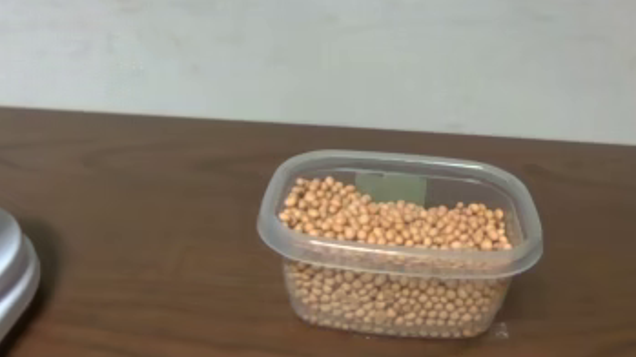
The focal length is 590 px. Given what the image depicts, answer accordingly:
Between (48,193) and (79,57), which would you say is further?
(79,57)

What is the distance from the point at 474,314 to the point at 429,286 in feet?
0.123

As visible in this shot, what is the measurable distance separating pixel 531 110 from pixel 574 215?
16.3 cm

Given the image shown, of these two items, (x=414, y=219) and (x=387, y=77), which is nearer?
(x=414, y=219)

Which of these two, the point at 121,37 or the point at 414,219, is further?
the point at 121,37

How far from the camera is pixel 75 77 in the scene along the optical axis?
0.623 metres

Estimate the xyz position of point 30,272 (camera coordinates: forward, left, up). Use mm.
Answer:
(361, 169, -56)

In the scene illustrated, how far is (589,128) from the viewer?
0.603 m

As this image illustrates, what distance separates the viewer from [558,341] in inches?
13.49

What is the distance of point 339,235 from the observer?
34.0 cm

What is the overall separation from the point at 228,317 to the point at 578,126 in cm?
43.0

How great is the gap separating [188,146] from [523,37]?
1.110 ft

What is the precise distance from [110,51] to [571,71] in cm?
45.7

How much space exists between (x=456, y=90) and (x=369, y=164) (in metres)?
0.241

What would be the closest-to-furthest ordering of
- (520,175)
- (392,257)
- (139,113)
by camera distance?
(392,257) < (520,175) < (139,113)

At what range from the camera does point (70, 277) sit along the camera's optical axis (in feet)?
1.299

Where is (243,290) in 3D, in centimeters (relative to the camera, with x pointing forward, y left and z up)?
(38.5, 4.7, -7.3)

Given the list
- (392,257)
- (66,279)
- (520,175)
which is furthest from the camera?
(520,175)

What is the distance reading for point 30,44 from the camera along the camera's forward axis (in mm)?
610

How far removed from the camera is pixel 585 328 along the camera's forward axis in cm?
35.3

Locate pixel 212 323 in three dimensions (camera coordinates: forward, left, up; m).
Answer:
(0.356, 0.063, -0.087)

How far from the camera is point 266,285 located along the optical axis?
391 millimetres

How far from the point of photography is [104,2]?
23.06 inches
